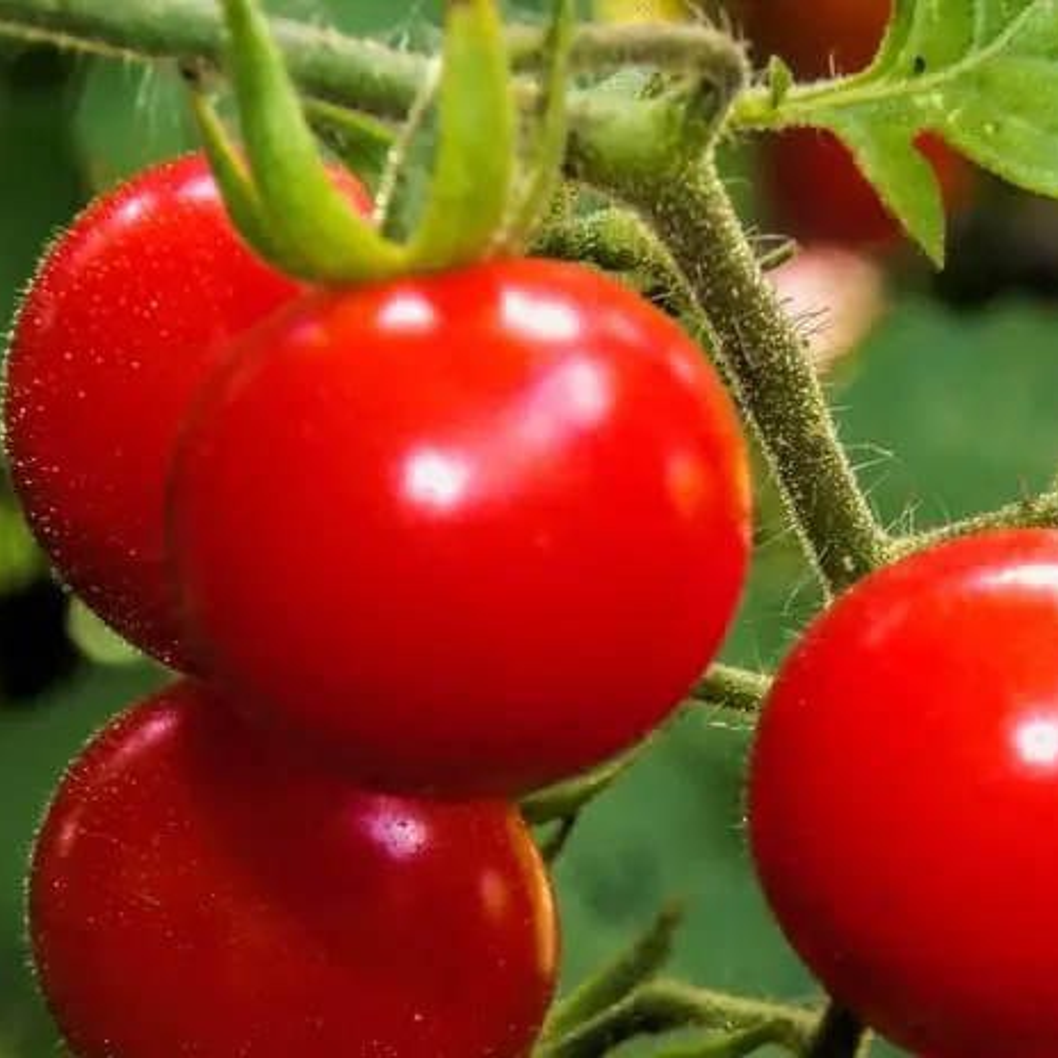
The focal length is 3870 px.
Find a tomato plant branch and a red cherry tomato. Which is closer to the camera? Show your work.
Tomato plant branch: pixel (764, 365), depth ~ 18.3 cm
Red cherry tomato: pixel (464, 525), depth ~ 15.5 cm
Comparison: 15.5 < 18.3
Closer: red cherry tomato
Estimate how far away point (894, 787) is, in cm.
16.5
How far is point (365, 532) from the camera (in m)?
0.155
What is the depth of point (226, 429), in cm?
15.9
